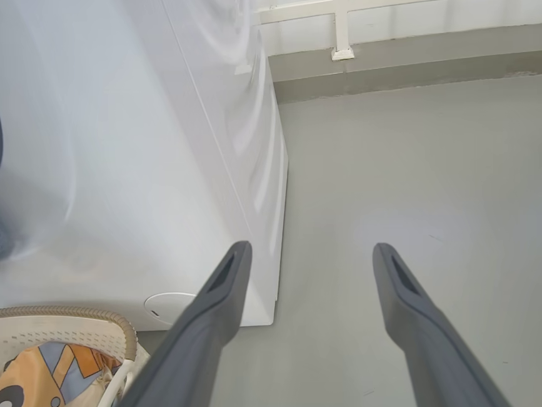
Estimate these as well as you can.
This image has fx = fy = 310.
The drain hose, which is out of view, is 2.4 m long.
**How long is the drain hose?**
2.4 m

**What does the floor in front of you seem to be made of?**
It looks like smooth concrete with a painted grey coating.

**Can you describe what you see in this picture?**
A white washing machine stands on a grey floor beside a light-coloured basket holding patterned fabric, with a low ledge and white railing behind and two grey gripper fingers in front.

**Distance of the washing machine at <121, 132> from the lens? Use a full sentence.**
From the lens, the washing machine at <121, 132> is about 21.7 centimeters away.

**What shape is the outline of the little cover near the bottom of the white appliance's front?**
Rounded, like a circle or oval.

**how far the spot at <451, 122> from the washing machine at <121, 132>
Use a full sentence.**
Measured point to point, the spot at <451, 122> and the washing machine at <121, 132> are 70.9 centimeters apart.

